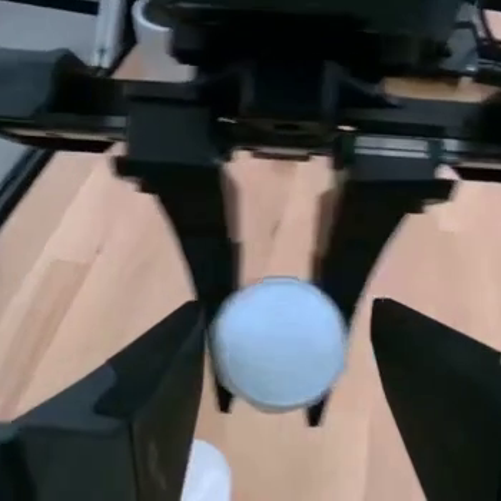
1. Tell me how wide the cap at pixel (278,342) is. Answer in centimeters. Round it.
3
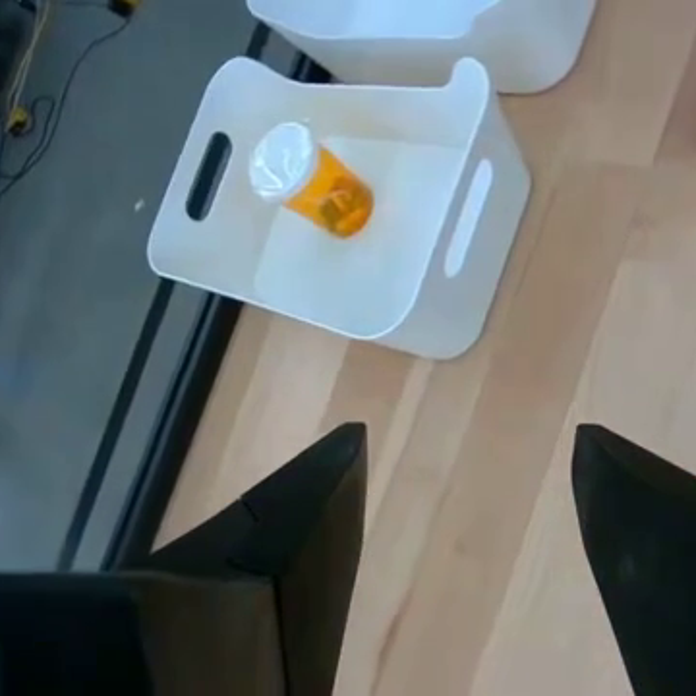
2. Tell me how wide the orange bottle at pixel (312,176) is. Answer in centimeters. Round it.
4
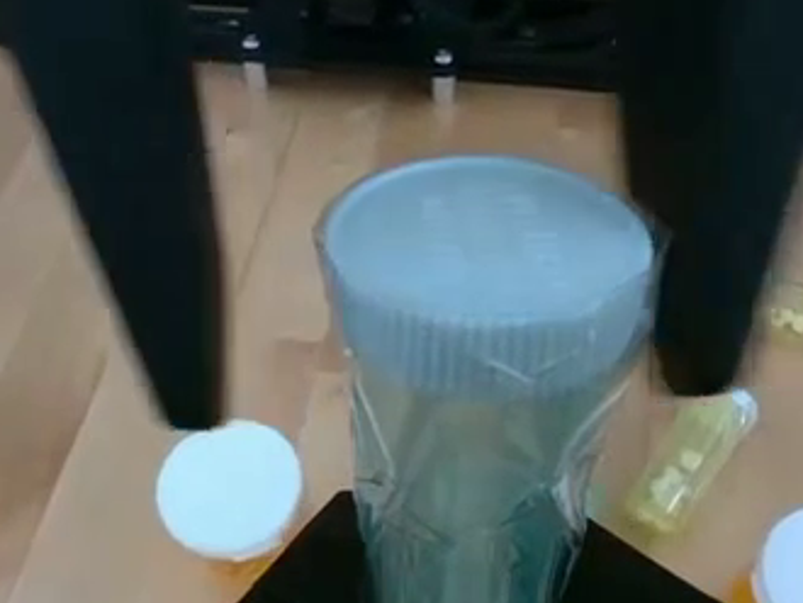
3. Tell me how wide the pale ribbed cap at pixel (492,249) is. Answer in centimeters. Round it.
3
